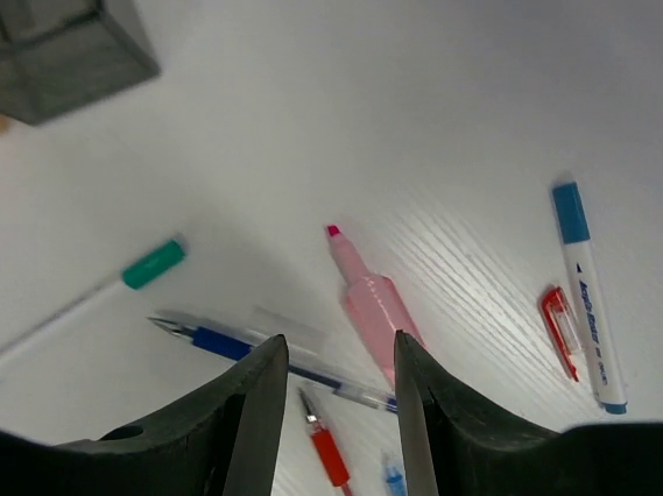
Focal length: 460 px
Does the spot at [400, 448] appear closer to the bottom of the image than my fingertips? Yes.
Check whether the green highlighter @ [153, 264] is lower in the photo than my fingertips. No.
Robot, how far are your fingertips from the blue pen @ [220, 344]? It's 10.3 cm.
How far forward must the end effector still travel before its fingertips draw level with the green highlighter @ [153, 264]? Something like 7.3 cm.
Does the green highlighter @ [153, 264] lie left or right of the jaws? Confirmed: left.
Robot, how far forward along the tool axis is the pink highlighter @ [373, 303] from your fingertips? 6.2 cm along the approach axis.
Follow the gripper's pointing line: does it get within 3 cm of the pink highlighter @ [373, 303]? no
